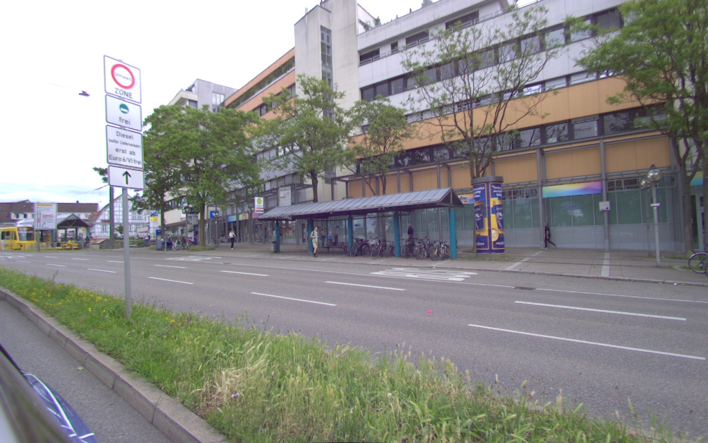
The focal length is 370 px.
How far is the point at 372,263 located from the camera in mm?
19931

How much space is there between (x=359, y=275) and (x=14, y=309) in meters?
10.8

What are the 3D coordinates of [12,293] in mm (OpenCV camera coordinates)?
(-7973, 1693, 8726)

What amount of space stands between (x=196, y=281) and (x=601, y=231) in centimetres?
2393

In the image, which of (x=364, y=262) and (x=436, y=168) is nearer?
(x=364, y=262)

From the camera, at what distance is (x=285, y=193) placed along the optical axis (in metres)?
35.9

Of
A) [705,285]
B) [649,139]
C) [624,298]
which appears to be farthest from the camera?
[649,139]

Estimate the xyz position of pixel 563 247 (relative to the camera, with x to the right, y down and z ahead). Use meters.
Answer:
(14.39, 1.77, 24.68)

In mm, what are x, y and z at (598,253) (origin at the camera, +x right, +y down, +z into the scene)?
(14117, 1834, 20784)

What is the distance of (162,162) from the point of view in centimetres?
3552

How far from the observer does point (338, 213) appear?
21536 mm

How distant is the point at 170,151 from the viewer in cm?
2990

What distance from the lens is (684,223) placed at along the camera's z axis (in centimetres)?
1930

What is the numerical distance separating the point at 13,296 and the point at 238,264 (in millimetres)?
13669

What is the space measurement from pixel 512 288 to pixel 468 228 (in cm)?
1738

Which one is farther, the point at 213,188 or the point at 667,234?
the point at 213,188

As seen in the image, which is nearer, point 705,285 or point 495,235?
point 705,285

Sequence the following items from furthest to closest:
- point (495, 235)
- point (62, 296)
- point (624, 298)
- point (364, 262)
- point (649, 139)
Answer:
point (649, 139) > point (364, 262) > point (495, 235) > point (624, 298) > point (62, 296)

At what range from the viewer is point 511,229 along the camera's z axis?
26.4 m

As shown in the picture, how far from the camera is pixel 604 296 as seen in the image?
983 cm

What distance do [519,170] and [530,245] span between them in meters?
5.24

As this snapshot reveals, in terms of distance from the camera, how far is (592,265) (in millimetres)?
15661

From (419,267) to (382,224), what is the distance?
15677mm
